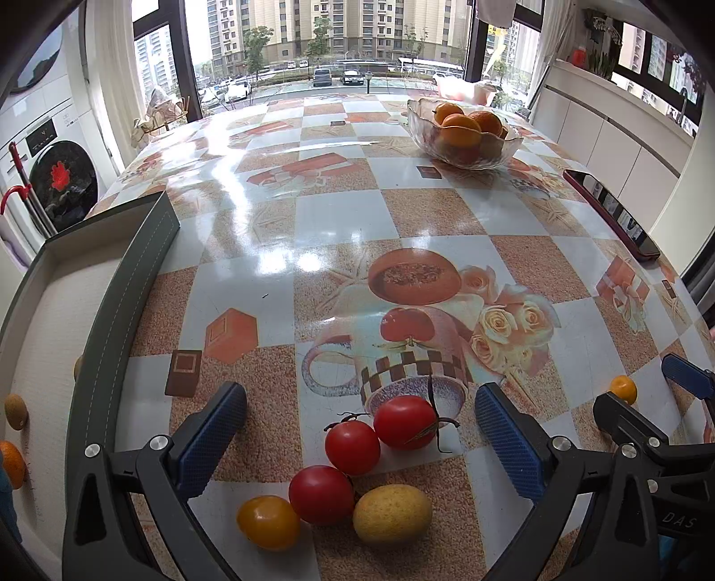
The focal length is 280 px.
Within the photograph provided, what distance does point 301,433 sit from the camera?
0.104 meters

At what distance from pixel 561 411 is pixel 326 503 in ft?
0.385

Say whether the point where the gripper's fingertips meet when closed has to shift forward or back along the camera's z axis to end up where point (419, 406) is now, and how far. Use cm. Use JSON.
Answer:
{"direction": "back", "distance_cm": 3.7}

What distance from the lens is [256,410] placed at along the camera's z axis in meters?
0.108

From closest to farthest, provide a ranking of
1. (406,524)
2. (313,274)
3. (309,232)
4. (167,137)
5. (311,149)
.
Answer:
(406,524)
(313,274)
(309,232)
(311,149)
(167,137)

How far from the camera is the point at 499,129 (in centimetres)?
20.7

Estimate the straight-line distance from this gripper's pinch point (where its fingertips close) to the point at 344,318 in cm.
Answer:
3.0

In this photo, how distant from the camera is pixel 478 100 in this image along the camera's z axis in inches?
42.71

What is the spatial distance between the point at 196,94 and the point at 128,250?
1.683 m

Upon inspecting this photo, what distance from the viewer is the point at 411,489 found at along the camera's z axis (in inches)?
3.00

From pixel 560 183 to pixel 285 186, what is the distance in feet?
1.044

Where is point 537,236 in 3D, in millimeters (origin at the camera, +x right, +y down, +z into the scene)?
(140, -55, 181)

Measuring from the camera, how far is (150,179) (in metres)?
0.252

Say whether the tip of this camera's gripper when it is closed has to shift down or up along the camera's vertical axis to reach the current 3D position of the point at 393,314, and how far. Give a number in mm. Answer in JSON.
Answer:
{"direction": "up", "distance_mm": 30}

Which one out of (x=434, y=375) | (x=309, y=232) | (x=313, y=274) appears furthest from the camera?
(x=309, y=232)

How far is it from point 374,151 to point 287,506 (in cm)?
29.5

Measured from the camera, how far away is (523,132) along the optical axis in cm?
35.4

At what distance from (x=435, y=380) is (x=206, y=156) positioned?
35.3 cm

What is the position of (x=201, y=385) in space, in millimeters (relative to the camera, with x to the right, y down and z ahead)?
(-76, 38, 112)

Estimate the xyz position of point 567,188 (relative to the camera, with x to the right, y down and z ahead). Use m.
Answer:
(0.256, -0.145, 0.246)

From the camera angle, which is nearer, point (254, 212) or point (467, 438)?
point (467, 438)

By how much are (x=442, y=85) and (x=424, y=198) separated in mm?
1535

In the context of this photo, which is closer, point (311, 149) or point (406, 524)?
point (406, 524)

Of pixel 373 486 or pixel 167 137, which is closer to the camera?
pixel 373 486

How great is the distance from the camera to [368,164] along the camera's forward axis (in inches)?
9.22

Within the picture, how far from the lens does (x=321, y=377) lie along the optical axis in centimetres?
11.8

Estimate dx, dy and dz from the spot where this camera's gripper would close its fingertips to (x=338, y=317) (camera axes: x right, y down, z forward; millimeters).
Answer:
(-10, -29, 6)
